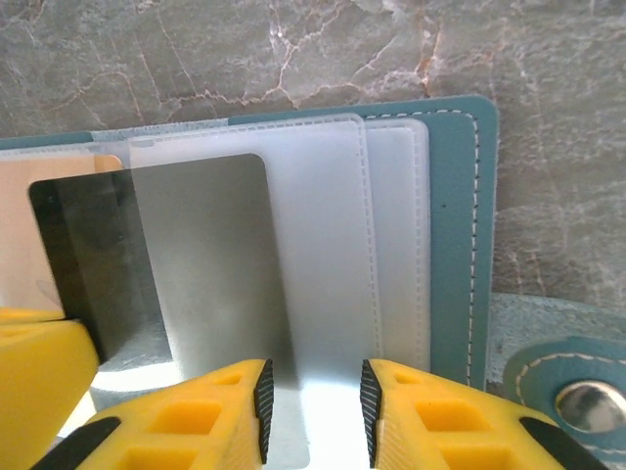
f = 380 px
Question: Would moving the gripper to the right take it toward the grey card at pixel x=157, y=255? Write 1 for yes and 0 for no.
Answer: 0

Question: Where the frosted sleeve page at pixel x=323, y=246 is the reference, is the grey card at pixel x=157, y=255 right or left of it in the photo?
Answer: Left

